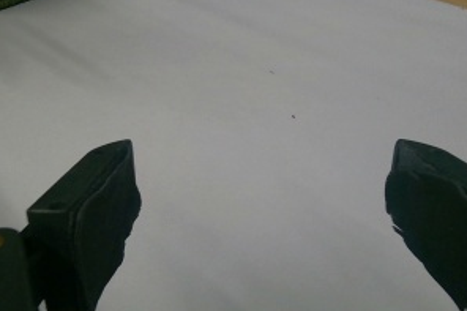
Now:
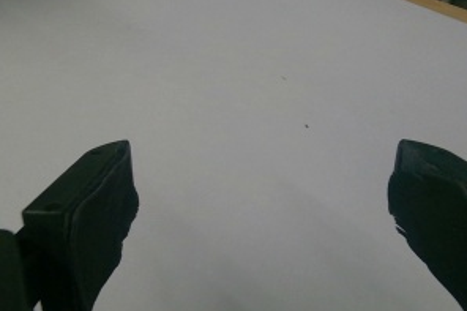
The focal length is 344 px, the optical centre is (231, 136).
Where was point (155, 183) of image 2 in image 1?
[154, 183]
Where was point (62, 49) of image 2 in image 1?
[62, 60]
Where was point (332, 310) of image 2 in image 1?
[324, 293]
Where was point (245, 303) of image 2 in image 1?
[241, 291]
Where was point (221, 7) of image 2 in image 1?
[214, 8]
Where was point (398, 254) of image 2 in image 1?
[389, 238]
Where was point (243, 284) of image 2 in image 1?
[239, 273]
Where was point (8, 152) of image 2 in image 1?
[16, 161]
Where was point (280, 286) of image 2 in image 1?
[274, 273]
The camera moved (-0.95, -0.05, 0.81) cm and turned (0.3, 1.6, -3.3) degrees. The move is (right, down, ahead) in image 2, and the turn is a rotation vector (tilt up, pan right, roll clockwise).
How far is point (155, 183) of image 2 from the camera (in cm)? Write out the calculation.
Same point in image 1: (154, 183)
Lens distortion: small
Corrected for the turn = (154, 183) rotated by (-0.3, -1.6, 3.3) degrees = (141, 180)
Parallax in x = 141 - 155 = -14 px
Pixels from centre = 141 - 231 = -90 px
Depth = (focal length × move right - pixels from centre × move ahead) / parallax = (344 × (-0.95) - (-90) × 0.81) / (-14) = (-326.8 - (-72.9)) / (-14) = -253.9 / (-14) = 18.1 cm
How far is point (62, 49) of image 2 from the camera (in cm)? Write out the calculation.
Same point in image 1: (62, 60)
Lens distortion: small
Corrected for the turn = (62, 60) rotated by (-0.3, -1.6, 3.3) degrees = (55, 51)
Parallax in x = 55 - 62 = -7 px, too small to triangulate
Depth ≈ 25.3 cm
